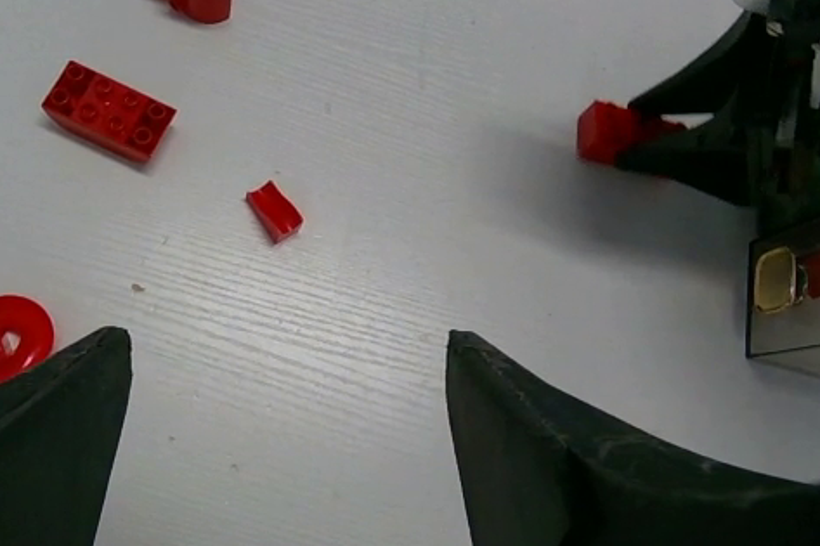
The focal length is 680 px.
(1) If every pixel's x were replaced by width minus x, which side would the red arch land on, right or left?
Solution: right
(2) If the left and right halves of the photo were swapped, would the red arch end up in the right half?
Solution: yes
